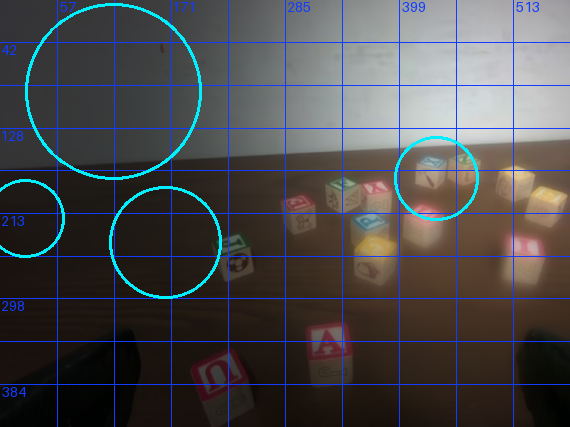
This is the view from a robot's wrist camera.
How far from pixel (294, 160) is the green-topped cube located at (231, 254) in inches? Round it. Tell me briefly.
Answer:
I get 11 inches.
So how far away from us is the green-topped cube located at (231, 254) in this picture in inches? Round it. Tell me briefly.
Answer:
Looks like 14 inches.
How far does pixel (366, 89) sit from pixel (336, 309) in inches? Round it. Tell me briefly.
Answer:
It comes to 14 inches.
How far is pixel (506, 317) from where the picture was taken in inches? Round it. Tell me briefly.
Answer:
That's 12 inches.
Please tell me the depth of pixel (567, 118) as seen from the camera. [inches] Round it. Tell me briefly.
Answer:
Estimated at 22 inches.
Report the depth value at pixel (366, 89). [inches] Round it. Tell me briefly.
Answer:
Close to 22 inches.
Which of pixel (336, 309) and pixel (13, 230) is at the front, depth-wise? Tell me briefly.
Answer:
The closer one is pixel (336, 309).
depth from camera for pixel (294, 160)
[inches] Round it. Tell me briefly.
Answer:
Pixel (294, 160) sits about 24 inches away.
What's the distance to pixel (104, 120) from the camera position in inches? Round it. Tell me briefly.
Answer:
Close to 24 inches.
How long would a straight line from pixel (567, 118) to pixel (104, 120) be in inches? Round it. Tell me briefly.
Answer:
They're about 29 inches apart.
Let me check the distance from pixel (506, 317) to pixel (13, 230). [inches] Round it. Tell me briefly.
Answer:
Looks like 22 inches.
